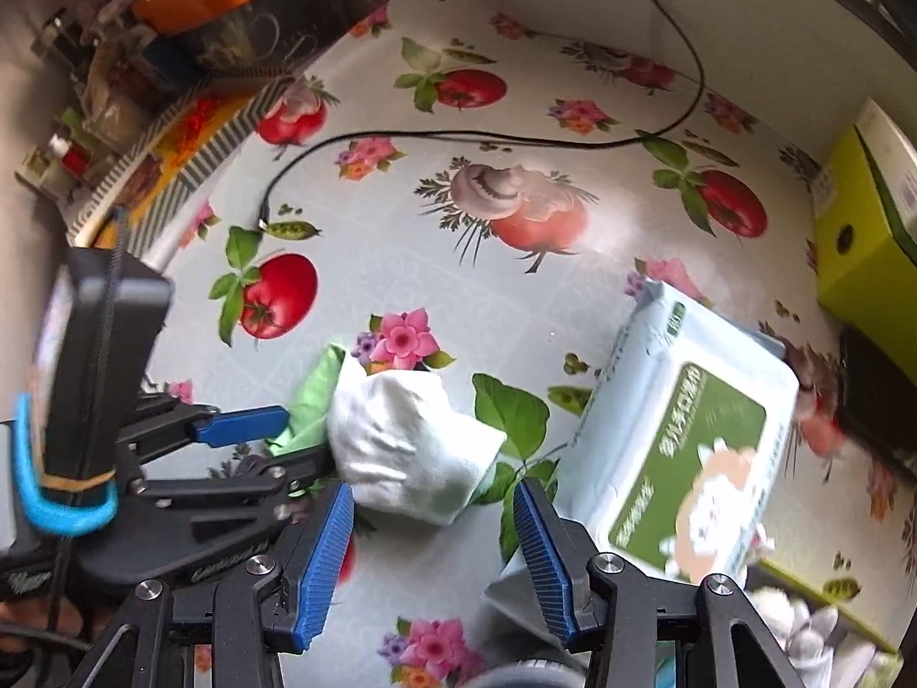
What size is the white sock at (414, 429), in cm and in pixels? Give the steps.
Actual span ≈ 6.9 cm
Edge pixels: (394, 513), (429, 372)
Span in pixels = √((429 − 394)² + (513 − 372)²) = 145 px
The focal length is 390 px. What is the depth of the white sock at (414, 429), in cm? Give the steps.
Depth = focal length × actual span ÷ span in pixels = 390 × 6.9 ÷ 145 = 18.6 cm
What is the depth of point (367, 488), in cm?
18.4
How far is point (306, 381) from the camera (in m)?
0.23
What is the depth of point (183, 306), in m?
0.28
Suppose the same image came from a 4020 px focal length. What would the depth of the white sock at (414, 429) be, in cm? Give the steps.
Depth = focal length × actual span ÷ span in pixels = 4020 × 6.9 ÷ 145 = 191.3 cm
